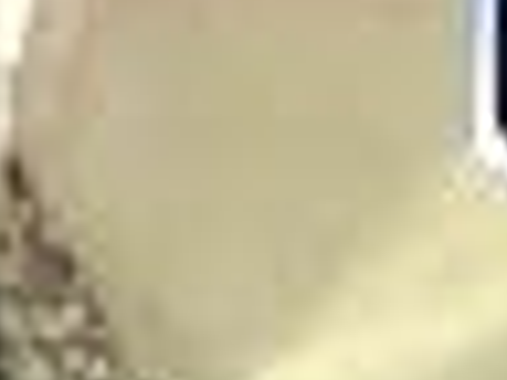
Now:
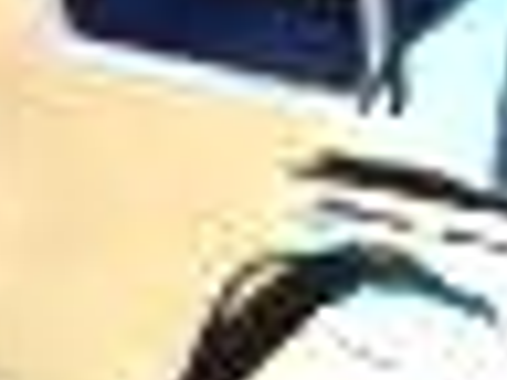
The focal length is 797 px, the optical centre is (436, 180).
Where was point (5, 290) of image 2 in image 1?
[110, 165]
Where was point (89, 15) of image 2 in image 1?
out of view
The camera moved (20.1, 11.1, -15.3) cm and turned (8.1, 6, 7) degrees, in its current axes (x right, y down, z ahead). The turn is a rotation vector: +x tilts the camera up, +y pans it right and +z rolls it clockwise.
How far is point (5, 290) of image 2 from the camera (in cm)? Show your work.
Match in image 1: (110, 165)
Lens distortion: too large to triangulate
Depth by eye ~ 281.6 cm
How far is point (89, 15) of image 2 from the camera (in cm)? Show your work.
Match in image 1: out of view, so can't triangulate
Depth by eye ~ 43.9 cm
